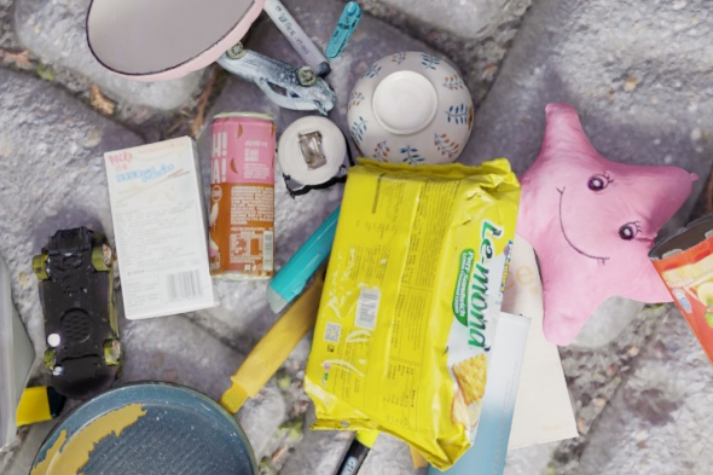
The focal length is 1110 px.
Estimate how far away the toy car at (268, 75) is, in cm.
99.7
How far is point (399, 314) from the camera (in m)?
0.873
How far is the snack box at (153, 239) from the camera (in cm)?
101.3
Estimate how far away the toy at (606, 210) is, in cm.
92.7
